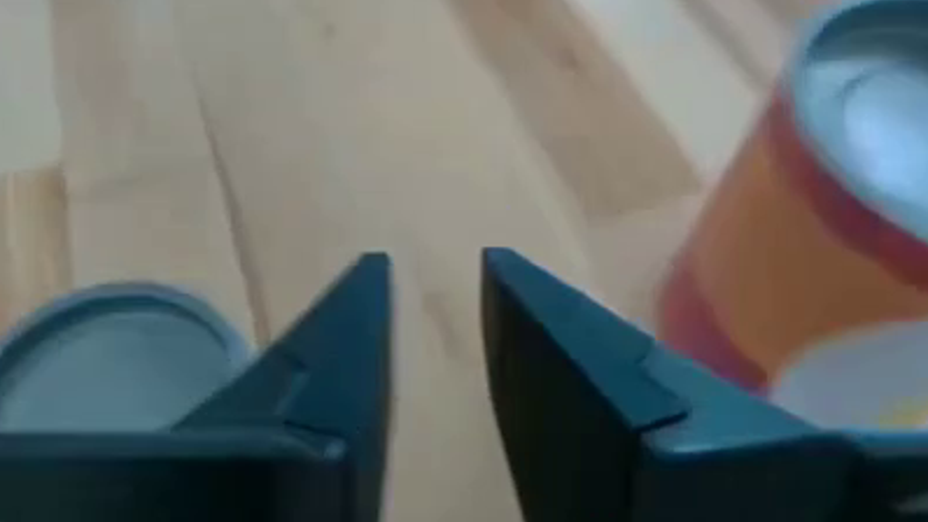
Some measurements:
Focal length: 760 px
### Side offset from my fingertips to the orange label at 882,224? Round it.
The lateral offset of the orange label at 882,224 from the gripper fingertips is 7 centimetres right.

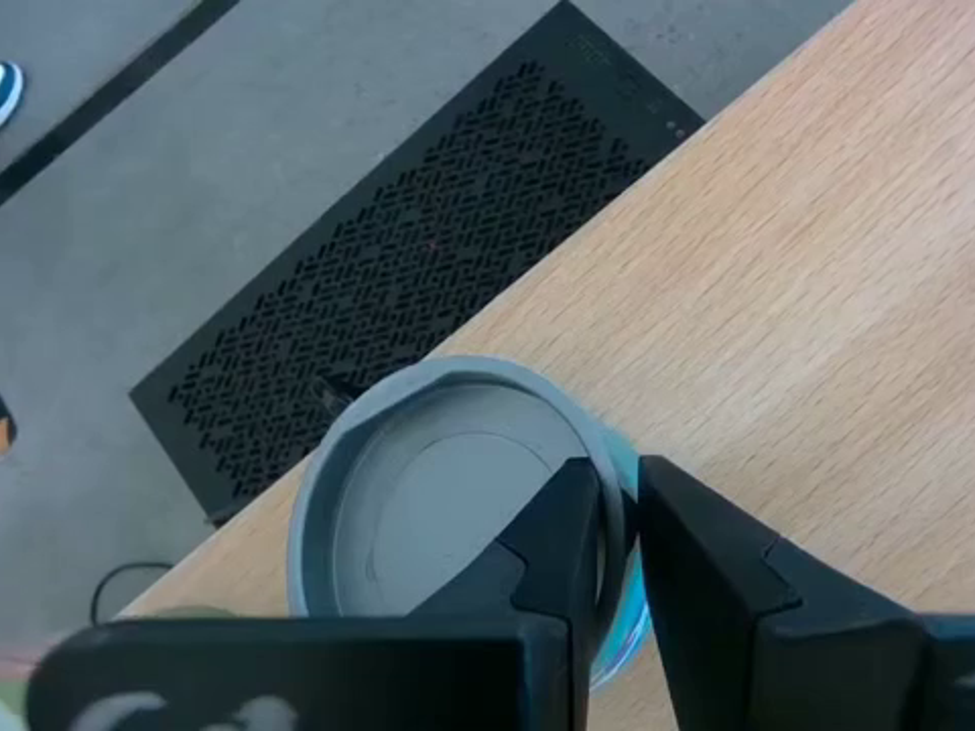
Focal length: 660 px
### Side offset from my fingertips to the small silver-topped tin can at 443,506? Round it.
The lateral offset of the small silver-topped tin can at 443,506 from the gripper fingertips is 3 centimetres left.

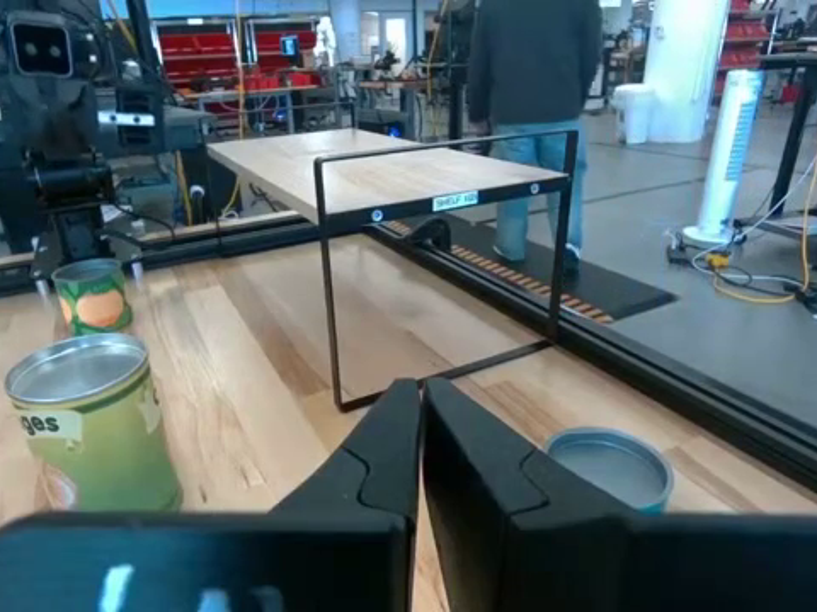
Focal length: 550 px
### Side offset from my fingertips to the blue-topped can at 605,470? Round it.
The lateral offset of the blue-topped can at 605,470 from the gripper fingertips is 12 centimetres right.

